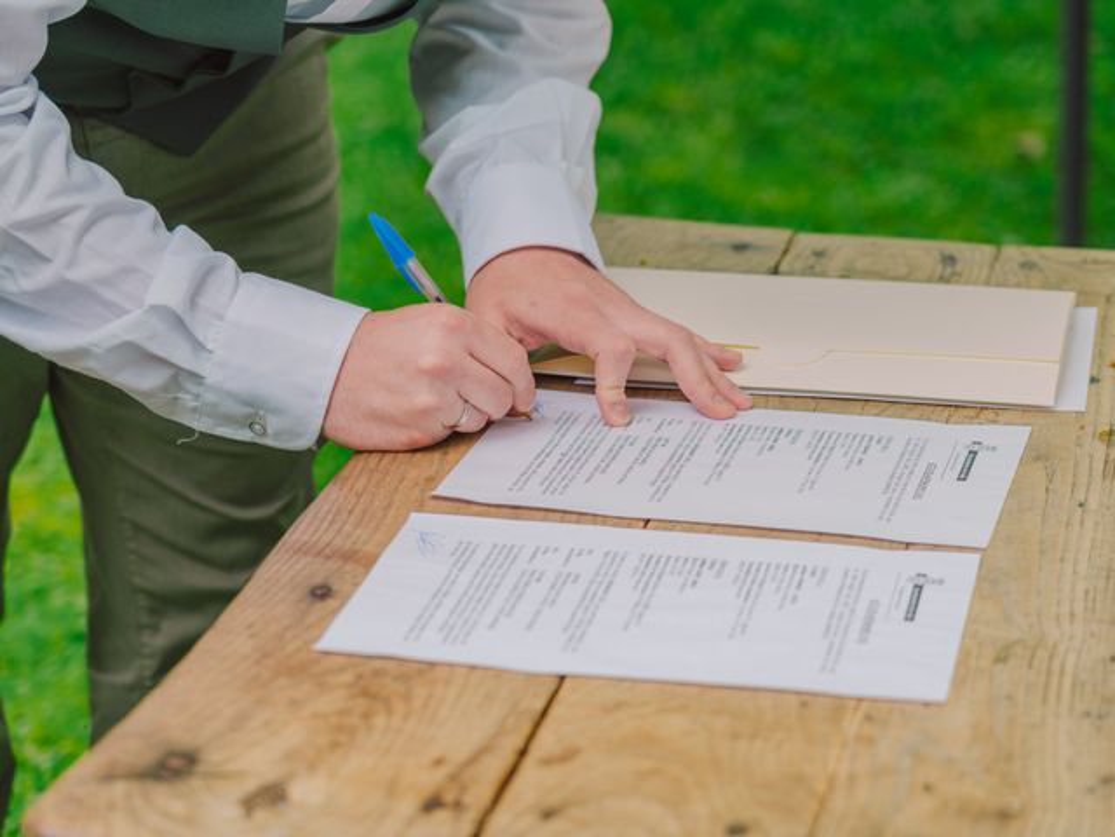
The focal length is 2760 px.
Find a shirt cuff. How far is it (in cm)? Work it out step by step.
Position in the image: (276, 363)
Opposite edges: (241, 438), (309, 290)
Size in pixels = √((309 − 241)² + (438 − 290)²) = 163 px
Actual size ≈ 8.6 cm
Distance from the camera = focal length × actual size / size in pixels = 2760 × 8.6 / 163 = 145.6 cm
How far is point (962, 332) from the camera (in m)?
1.595
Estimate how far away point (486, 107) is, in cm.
167.0
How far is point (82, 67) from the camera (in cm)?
158.5
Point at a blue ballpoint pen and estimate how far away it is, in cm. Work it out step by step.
Position in the image: (415, 272)
Opposite edges: (371, 213), (528, 421)
Size in pixels = √((528 − 371)² + (421 − 213)²) = 261 px
Actual size ≈ 14.8 cm
Distance from the camera = focal length × actual size / size in pixels = 2760 × 14.8 / 261 = 156.5 cm
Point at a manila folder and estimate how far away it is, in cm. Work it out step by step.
Position in the image: (858, 335)
Opposite edges: (544, 351), (1061, 351)
Size in pixels = 1061 − 544 = 517 px
Actual size ≈ 29.9 cm
Distance from the camera = focal length × actual size / size in pixels = 2760 × 29.9 / 517 = 159.6 cm
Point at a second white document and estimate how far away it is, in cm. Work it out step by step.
Position in the image: (750, 469)
Opposite edges: (467, 454), (1006, 480)
Size in pixels = √((1006 − 467)² + (480 − 454)²) = 540 px
Actual size ≈ 27.8 cm
Distance from the camera = focal length × actual size / size in pixels = 2760 × 27.8 / 540 = 142.1 cm
